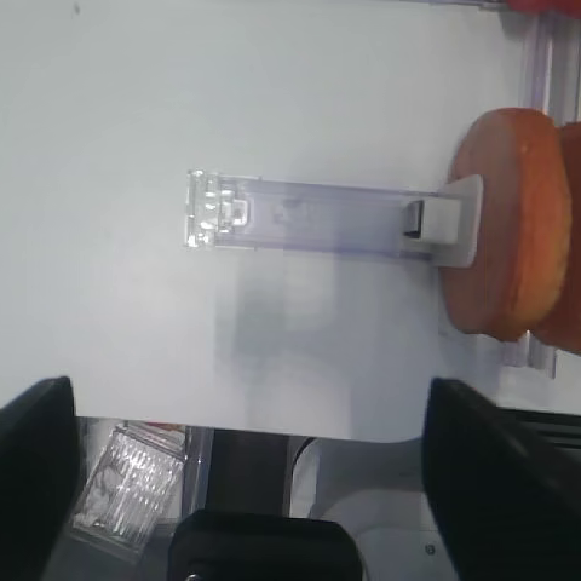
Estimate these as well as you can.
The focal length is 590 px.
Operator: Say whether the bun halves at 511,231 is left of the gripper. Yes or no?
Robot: No
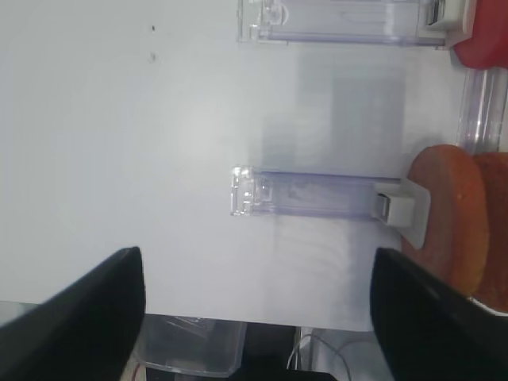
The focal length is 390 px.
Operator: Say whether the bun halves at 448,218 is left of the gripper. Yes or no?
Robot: No
